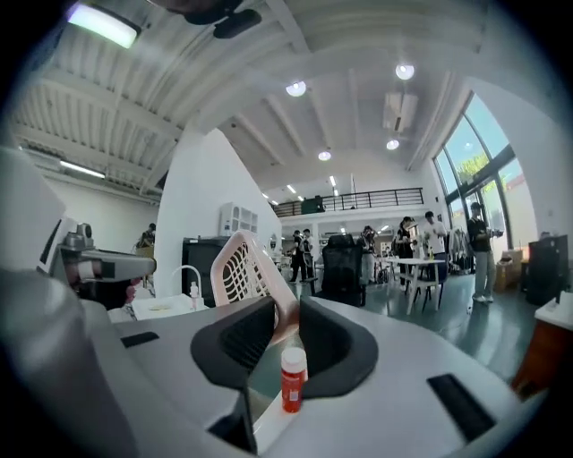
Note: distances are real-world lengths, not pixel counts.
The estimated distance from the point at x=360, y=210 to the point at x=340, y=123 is 11.3 feet.
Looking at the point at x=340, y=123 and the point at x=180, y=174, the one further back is the point at x=340, y=123.
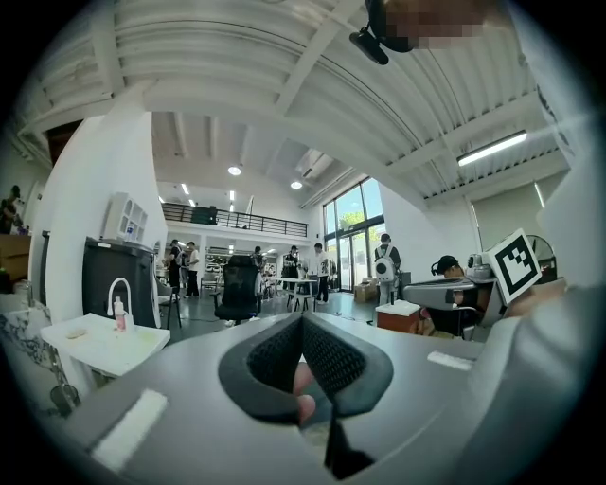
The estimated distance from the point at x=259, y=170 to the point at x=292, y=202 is 7.2 feet.
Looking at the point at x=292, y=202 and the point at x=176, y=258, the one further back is the point at x=292, y=202.
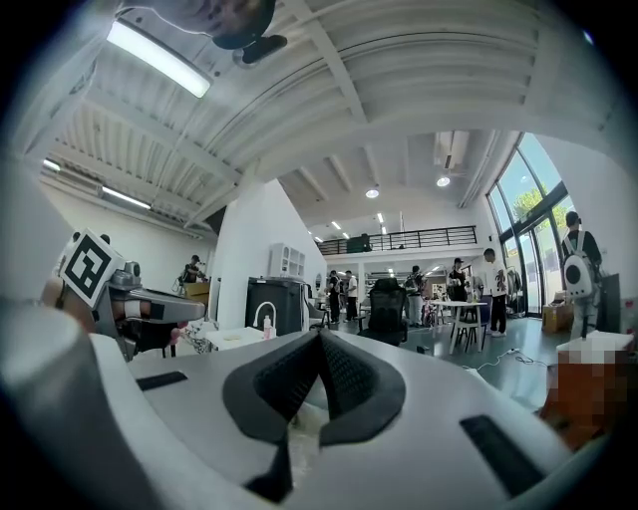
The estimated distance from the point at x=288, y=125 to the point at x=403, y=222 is 18.9 feet.
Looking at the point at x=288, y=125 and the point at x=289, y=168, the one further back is the point at x=289, y=168.
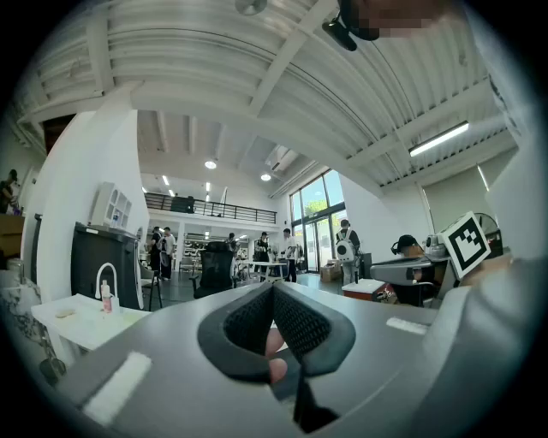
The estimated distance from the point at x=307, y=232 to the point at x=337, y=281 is 8.5 feet.
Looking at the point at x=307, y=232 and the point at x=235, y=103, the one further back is the point at x=307, y=232.
